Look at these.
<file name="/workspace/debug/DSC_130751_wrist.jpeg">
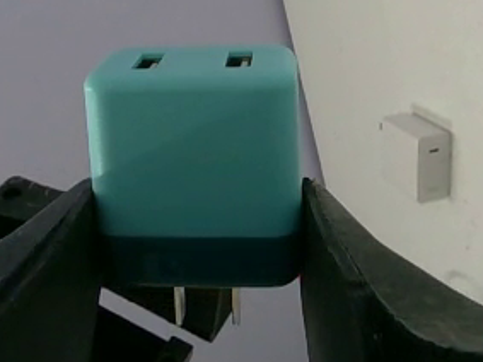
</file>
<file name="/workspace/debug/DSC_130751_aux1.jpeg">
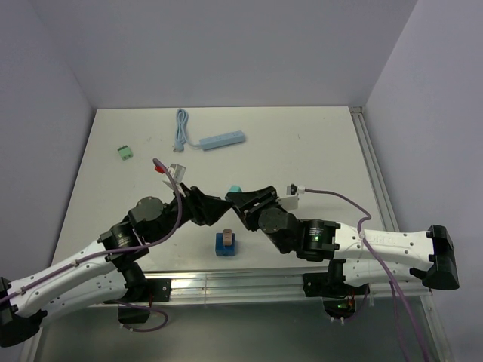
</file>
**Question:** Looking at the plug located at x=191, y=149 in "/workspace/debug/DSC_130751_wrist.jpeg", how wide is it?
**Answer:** approx. 3.9cm

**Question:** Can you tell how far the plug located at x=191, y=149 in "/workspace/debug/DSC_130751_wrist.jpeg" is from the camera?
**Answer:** approx. 12.4cm

